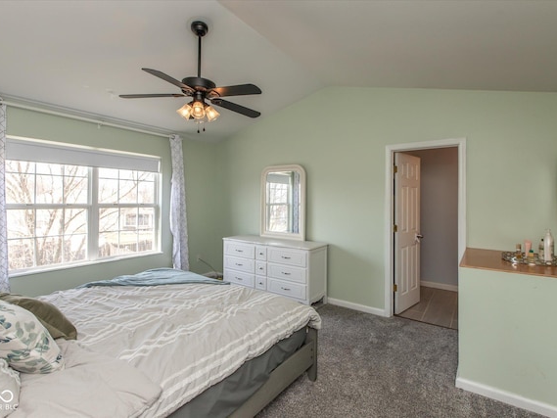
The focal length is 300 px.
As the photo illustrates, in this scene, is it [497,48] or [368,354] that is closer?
[497,48]

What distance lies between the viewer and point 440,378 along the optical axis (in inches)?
87.4

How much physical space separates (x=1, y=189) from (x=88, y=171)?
92 cm

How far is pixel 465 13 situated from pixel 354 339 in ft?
8.74

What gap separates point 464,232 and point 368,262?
3.57 feet

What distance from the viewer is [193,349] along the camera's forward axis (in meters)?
1.50

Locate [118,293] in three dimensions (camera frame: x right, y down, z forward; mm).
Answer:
(-1274, 675, 2397)

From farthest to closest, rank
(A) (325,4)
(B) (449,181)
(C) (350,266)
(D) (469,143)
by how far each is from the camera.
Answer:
(B) (449,181) > (C) (350,266) > (D) (469,143) > (A) (325,4)

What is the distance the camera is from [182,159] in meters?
4.53

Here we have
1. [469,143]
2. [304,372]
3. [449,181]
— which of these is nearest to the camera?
[304,372]

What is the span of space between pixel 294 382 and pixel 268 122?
341 centimetres

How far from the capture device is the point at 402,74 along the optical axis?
277cm

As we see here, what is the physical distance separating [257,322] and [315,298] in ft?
6.39

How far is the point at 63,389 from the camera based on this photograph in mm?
1127

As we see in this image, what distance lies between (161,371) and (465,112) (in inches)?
129

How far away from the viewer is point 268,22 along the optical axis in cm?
233

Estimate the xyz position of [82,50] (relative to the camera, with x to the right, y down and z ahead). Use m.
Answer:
(-1.61, -1.30, 2.47)

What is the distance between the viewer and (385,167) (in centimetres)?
338

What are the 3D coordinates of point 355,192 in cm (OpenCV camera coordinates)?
(95, -20, 361)

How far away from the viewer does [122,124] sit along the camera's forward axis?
12.7 ft

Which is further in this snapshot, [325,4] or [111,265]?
[111,265]

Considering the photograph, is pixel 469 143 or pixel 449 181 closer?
pixel 469 143

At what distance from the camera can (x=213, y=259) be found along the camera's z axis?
16.9 ft
